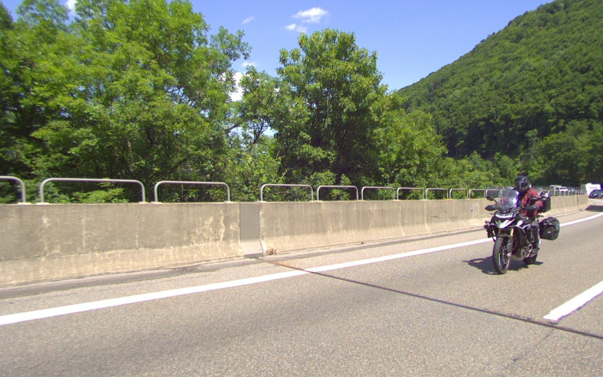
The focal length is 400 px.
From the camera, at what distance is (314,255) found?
357 inches

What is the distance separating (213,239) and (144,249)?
56.0 inches

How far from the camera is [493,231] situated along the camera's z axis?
26.1 feet

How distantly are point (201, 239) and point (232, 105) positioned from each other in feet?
45.1

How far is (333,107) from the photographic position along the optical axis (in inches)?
745

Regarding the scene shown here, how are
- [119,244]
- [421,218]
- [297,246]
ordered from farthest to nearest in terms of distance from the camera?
[421,218] → [297,246] → [119,244]

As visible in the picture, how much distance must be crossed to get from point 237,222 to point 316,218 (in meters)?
2.41

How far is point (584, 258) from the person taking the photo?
8.96m

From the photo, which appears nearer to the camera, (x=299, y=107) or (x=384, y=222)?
(x=384, y=222)

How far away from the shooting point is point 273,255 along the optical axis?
8891 mm

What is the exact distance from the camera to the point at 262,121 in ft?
56.5

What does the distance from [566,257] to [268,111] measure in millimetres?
11234

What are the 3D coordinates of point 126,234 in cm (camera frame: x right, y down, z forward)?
(-314, 79, 714)

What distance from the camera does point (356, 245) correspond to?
10837mm

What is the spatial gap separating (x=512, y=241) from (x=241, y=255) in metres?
5.30

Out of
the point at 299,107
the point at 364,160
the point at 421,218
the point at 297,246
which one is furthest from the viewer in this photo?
the point at 364,160

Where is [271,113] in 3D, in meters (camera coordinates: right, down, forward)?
(-1.42, -3.34, 18.72)

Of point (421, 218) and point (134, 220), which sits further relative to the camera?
point (421, 218)

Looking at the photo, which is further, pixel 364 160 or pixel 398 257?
pixel 364 160

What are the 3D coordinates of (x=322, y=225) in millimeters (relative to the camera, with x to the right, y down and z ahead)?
(549, 931, 10534)

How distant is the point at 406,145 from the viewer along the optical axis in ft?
73.1

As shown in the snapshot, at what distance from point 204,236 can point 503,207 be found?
583cm

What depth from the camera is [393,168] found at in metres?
22.8
